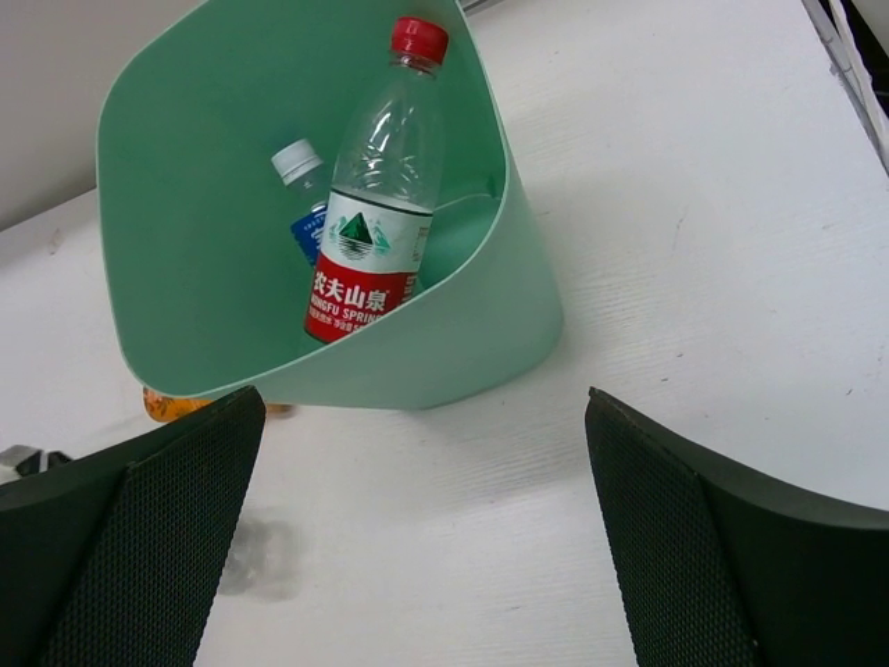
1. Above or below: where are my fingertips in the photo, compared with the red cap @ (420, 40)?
below
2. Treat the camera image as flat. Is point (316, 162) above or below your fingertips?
above
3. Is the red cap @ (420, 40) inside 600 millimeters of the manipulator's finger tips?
yes
